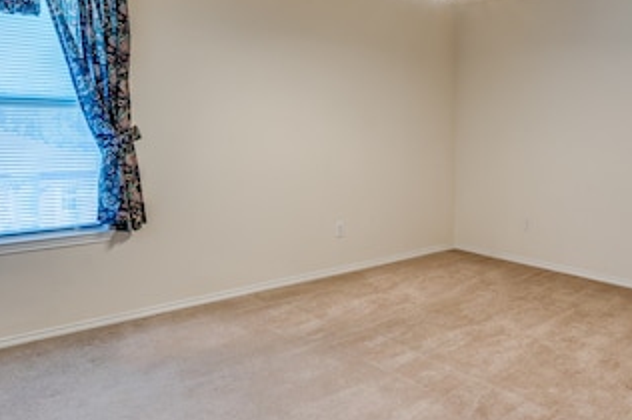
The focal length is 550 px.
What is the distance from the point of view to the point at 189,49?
12.5 feet

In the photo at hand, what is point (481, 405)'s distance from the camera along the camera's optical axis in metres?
2.63

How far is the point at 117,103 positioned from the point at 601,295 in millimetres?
3699

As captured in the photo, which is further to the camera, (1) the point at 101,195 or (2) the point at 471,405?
(1) the point at 101,195

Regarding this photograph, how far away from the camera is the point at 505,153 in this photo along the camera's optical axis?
510 centimetres

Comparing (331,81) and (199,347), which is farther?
(331,81)

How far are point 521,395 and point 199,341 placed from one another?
1.81 meters

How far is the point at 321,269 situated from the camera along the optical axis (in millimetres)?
4757

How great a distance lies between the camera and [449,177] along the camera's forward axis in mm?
5571

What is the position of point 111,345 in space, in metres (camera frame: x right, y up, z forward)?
(-1.15, -0.74, 3.43)

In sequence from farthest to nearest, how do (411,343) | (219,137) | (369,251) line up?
(369,251) > (219,137) > (411,343)

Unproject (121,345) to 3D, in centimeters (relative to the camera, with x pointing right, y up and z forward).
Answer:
(-109, -74, 342)

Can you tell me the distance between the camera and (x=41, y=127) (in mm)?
3352

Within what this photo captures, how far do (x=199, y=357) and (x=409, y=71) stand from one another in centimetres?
321

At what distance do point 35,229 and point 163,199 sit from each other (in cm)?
76

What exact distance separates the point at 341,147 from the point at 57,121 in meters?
2.21

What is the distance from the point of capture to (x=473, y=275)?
4745mm

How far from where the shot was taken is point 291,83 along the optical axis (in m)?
4.35

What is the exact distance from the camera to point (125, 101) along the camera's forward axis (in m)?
3.50

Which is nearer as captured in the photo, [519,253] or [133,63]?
[133,63]

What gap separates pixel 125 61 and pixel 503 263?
3652mm

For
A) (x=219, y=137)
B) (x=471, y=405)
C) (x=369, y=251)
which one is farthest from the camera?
(x=369, y=251)

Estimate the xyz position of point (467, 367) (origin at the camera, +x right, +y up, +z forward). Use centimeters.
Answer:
(81, -81, 302)
